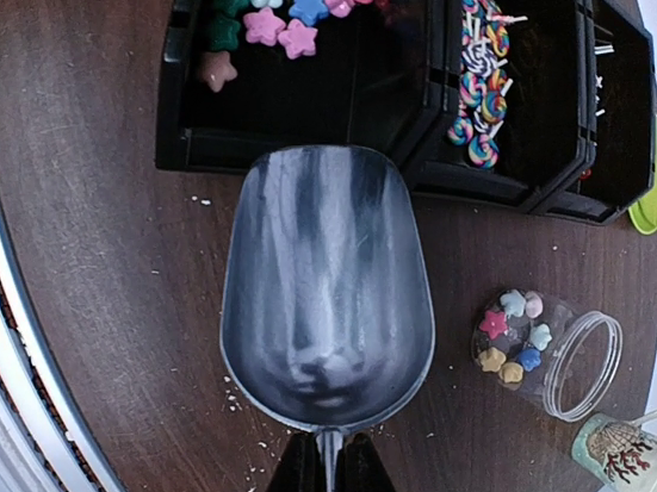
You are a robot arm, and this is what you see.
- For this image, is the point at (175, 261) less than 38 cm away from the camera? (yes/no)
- Yes.
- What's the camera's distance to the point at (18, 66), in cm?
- 17.2 cm.
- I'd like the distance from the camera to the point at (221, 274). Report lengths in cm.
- 23.9 cm.
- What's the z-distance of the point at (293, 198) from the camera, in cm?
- 12.5 cm.
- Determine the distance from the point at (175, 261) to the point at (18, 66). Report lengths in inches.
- 6.2 in.
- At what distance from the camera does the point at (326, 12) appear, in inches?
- 8.2 in.
